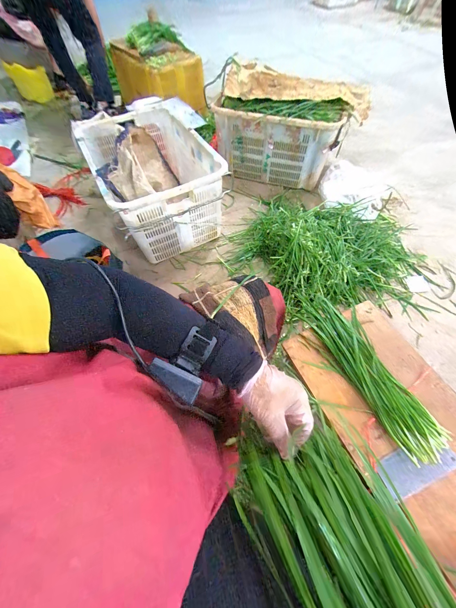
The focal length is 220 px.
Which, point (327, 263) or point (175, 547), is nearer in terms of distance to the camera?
point (175, 547)

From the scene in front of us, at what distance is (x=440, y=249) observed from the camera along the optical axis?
3.593 ft

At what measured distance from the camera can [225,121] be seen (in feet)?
3.60

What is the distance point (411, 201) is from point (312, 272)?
946 millimetres

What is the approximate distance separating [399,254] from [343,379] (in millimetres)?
838

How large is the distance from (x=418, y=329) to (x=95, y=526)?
1159mm

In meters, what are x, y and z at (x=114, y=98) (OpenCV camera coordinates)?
(-0.869, -1.576, 1.717)

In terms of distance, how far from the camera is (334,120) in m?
1.05

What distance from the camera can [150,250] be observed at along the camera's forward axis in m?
0.97

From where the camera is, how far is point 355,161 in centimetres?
135.5

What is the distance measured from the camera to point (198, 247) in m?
1.10

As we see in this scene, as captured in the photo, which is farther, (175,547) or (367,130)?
(367,130)

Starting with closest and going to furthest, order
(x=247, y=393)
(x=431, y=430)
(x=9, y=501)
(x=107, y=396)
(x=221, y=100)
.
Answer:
(x=9, y=501) < (x=107, y=396) < (x=247, y=393) < (x=431, y=430) < (x=221, y=100)

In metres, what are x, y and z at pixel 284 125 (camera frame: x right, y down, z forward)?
(0.261, -0.821, 1.031)

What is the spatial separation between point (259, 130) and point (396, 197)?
86.6 centimetres

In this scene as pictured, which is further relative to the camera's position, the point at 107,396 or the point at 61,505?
the point at 107,396

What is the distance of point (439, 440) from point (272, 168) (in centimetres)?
126.6

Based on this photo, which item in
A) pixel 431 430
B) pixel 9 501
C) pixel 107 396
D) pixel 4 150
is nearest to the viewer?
pixel 9 501

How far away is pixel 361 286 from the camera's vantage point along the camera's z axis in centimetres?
96.7

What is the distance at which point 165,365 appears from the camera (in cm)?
27.7

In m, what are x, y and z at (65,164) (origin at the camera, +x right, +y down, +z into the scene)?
(-1.019, -0.873, 1.406)

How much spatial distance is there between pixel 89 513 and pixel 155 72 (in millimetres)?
1750

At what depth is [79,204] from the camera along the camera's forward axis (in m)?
1.26
